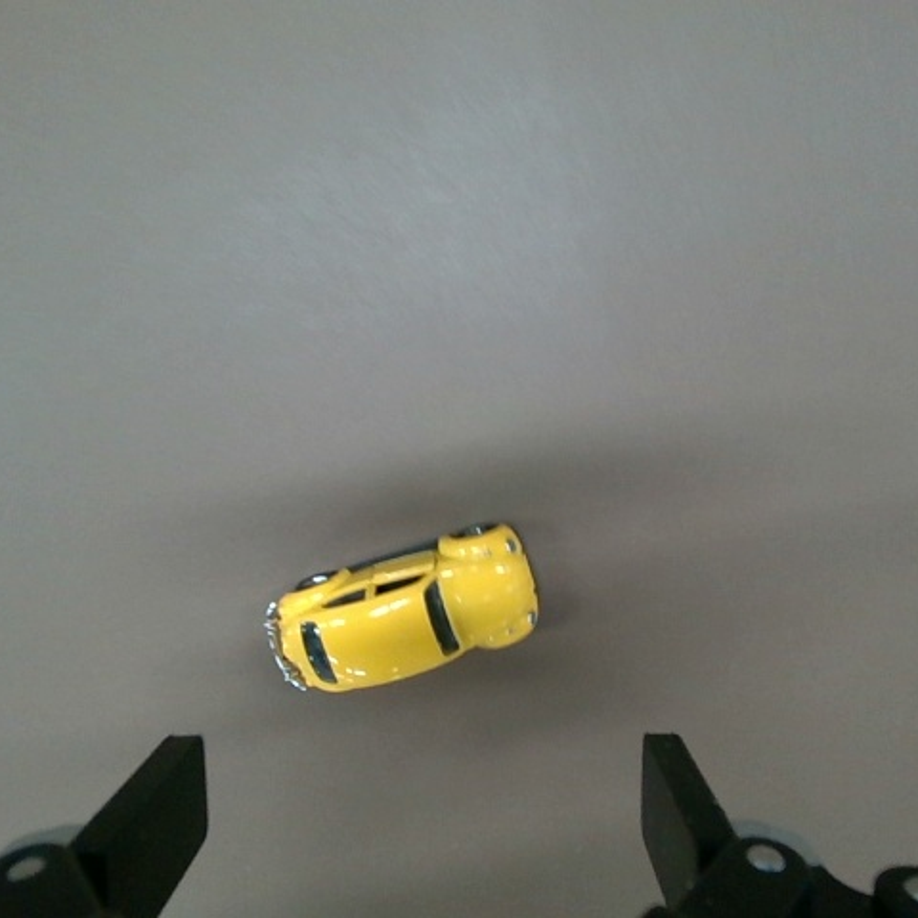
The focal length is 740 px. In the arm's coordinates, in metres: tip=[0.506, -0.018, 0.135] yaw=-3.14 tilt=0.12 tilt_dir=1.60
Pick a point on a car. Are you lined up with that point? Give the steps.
Car: at (408, 618)
Where the gripper would land: (444, 565)
Offset right in the image ≈ -0.014 m
Offset up in the image ≈ -0.017 m
Image right, in the arm's axes = (cos(yaw), sin(yaw)) = (cos(-3.14), sin(-3.14)) = (-1.000, -0.002)
Image up, in the arm's axes = (-sin(yaw), cos(yaw)) = (0.002, -1.000)
Move = offset right * image right + offset up * image up = -0.014 * (-1.000, -0.002) + (-0.017) * (0.002, -1.000) = (0.014, 0.017) m
Target = tip + move = (0.506, -0.018) + (0.014, 0.017) = (0.520, -0.001) m
Distance to move = sqrt(0.014^2 + 0.017^2) = 0.022 m
Lined up (within 0.02 m)? 0.022 >= 0.02, so no
